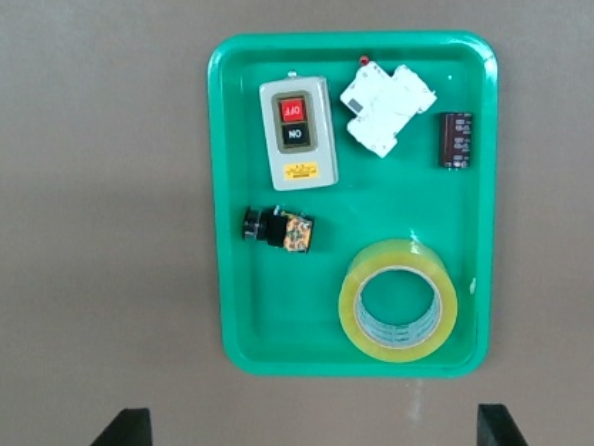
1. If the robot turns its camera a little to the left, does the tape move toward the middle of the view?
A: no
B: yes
A
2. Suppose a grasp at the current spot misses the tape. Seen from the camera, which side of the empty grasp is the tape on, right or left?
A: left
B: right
B
